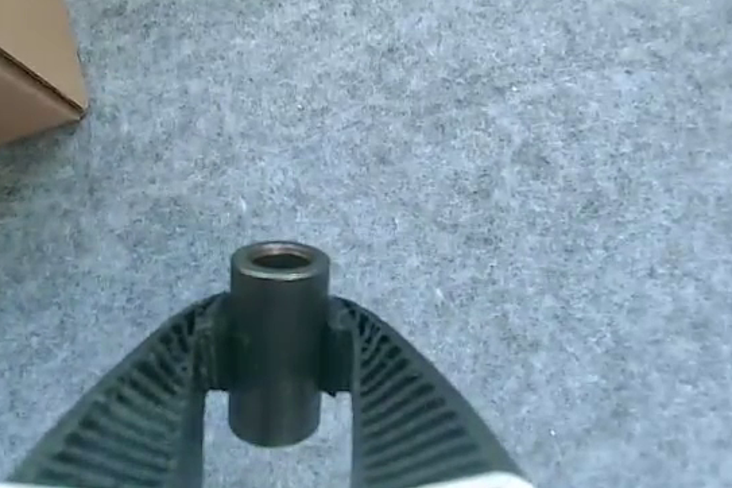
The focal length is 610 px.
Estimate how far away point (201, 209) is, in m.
0.19
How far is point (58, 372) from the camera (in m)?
0.19
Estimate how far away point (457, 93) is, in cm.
18.1
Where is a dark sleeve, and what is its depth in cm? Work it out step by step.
Position in the image: (279, 282)
Edges: (278, 241), (278, 445)
Span in pixels = 445 − 241 = 204 px
Actual span ≈ 4.0 cm
Depth = focal length × actual span / span in pixels = 610 × 4.0 / 204 = 12.0 cm
